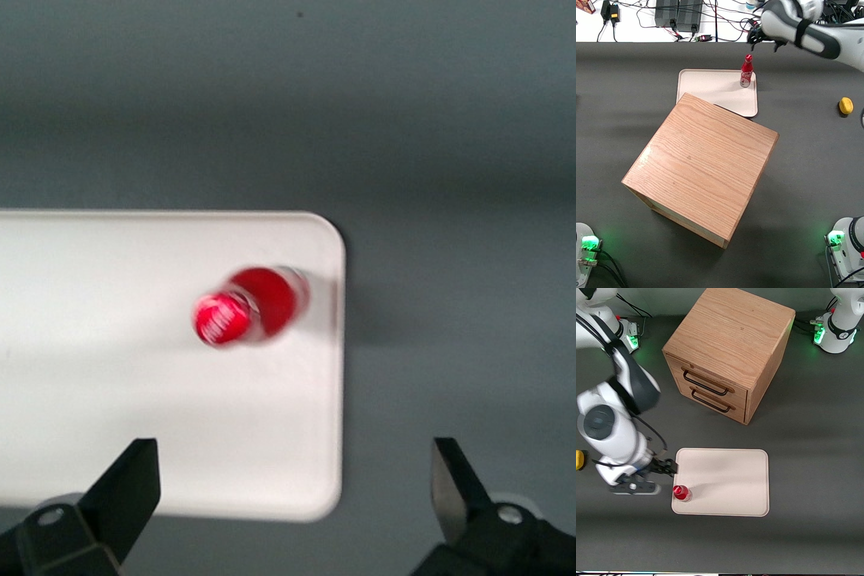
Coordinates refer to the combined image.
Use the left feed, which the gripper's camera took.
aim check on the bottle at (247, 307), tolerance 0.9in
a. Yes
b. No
b

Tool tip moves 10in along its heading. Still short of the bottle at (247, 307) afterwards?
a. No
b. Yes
a

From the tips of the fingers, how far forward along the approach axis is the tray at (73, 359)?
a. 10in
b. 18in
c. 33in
a

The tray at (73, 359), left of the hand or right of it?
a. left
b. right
a

